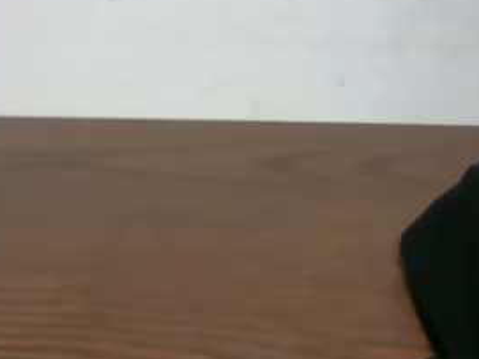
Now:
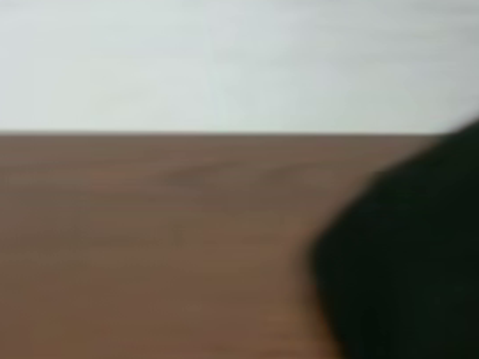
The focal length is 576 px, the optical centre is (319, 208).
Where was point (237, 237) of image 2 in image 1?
[337, 225]
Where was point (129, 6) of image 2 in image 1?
out of view
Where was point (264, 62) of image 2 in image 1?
[369, 52]
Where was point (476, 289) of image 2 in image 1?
out of view
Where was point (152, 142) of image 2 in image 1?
[257, 129]
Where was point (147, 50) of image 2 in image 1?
[256, 39]
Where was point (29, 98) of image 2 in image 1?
[145, 83]
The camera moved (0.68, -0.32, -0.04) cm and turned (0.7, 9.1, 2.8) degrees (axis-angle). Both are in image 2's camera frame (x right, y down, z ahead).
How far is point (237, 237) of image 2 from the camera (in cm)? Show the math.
Same point in image 1: (337, 225)
Lens distortion: small
Corrected for the turn = (337, 225) rotated by (-0.7, -9.1, -2.8) degrees = (246, 234)
Disparity in x = 246 - 237 = 9 px, too small to triangulate
Depth: about 45.1 cm
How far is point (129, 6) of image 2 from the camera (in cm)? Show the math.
Same point in image 1: out of view, so can't triangulate
Depth: about 53.5 cm
